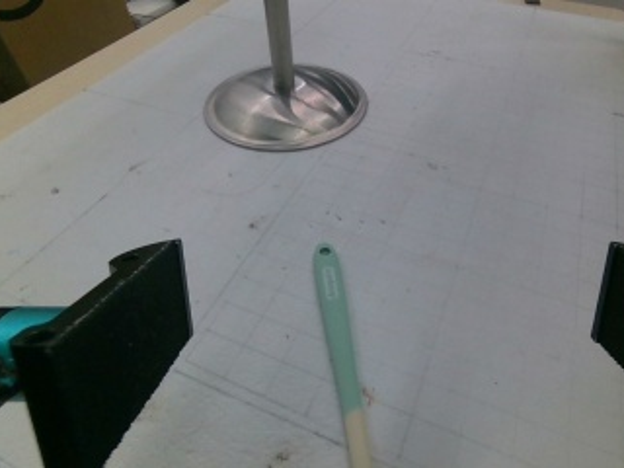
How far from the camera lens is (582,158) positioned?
32.2 cm

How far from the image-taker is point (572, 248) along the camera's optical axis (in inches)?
10.32

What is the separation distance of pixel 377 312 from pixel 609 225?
178 millimetres

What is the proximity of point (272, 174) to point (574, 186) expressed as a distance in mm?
229

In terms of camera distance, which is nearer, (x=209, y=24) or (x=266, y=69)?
(x=266, y=69)

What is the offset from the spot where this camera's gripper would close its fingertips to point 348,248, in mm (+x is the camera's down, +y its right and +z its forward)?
(2, 4, 163)

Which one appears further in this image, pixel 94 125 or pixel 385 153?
pixel 94 125

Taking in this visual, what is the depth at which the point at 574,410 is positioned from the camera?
0.643ft

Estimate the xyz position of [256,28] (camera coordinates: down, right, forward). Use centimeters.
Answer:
(-24.5, -6.5, 51.1)

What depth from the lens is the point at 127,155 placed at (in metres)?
0.354

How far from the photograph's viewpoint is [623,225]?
0.895 ft

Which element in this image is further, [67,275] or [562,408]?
[67,275]

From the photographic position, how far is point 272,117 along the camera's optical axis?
37.2 cm

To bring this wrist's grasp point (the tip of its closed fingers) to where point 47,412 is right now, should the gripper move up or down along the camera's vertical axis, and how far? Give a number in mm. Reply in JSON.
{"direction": "down", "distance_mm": 17}

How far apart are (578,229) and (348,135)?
7.50 inches

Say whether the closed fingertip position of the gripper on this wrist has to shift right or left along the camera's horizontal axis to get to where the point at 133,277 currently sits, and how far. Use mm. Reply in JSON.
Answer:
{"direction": "left", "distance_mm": 51}

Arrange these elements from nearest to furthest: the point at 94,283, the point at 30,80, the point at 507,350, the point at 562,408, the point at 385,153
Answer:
the point at 562,408, the point at 507,350, the point at 94,283, the point at 385,153, the point at 30,80

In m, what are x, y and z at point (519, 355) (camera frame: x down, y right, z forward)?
(0.065, 0.111, 0.217)

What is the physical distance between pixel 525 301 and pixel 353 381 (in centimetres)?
11.3

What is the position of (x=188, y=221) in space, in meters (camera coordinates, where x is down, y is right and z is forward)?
(-0.009, -0.084, 0.299)

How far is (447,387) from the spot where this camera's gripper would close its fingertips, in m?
0.129

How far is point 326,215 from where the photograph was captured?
0.970 ft

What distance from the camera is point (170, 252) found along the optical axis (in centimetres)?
9.1

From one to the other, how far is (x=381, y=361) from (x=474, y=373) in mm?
49

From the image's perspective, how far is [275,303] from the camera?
250mm

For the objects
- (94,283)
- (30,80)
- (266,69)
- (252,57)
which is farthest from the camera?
(30,80)

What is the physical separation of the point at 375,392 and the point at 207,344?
0.307 ft
